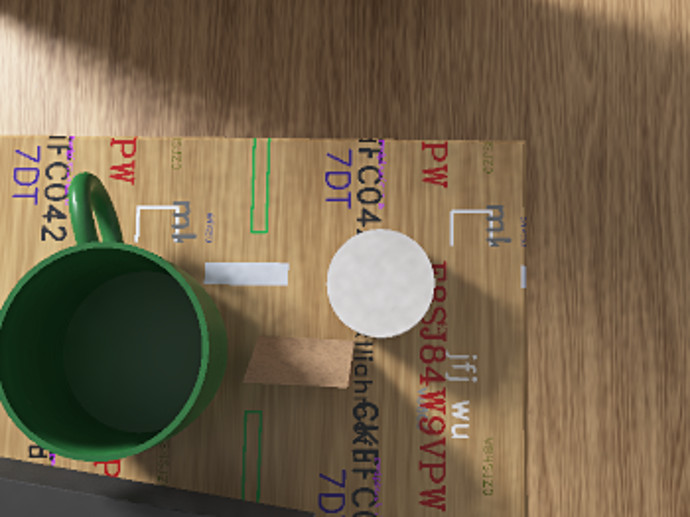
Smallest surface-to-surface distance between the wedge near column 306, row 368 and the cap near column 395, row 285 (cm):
0.4
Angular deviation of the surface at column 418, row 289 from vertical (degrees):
90
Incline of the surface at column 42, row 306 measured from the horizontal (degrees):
88
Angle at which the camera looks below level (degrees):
84
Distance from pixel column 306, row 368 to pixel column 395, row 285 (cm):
5.7
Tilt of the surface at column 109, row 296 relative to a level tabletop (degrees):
1
